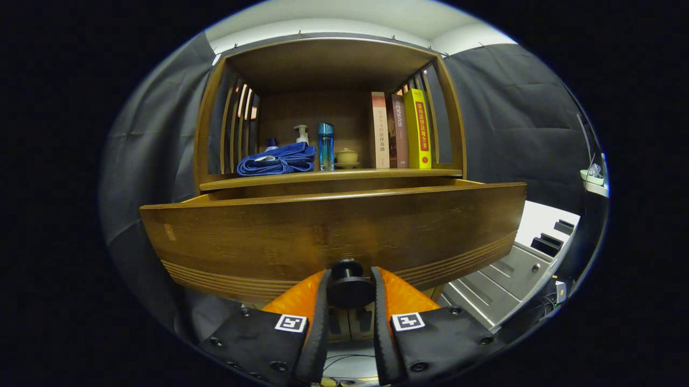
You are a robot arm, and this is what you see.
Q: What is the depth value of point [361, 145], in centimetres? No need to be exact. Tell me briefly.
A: 66 cm, roughly.
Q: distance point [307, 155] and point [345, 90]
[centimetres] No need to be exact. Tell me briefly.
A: approx 44 cm
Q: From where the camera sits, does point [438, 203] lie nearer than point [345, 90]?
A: yes
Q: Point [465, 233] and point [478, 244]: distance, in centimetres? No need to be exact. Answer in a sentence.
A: That's roughly 4 cm.
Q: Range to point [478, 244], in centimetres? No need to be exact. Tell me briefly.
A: Roughly 17 cm from the viewpoint.
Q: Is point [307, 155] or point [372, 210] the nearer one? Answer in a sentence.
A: It's point [372, 210].
